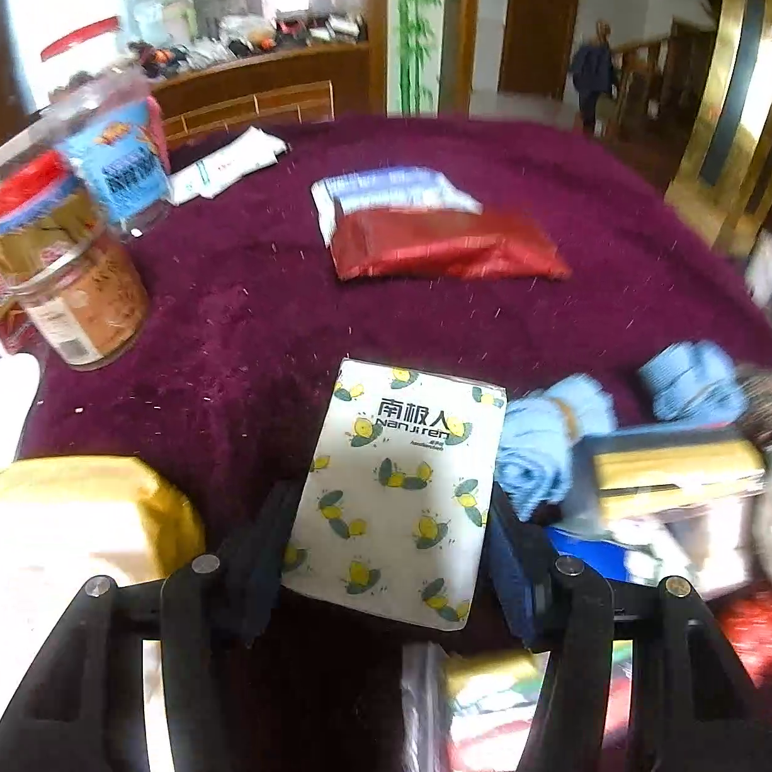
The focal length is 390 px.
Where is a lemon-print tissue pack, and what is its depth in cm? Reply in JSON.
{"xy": [390, 523], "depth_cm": 10.1}
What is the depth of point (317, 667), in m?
0.118
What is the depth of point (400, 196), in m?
0.262
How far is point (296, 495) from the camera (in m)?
0.109
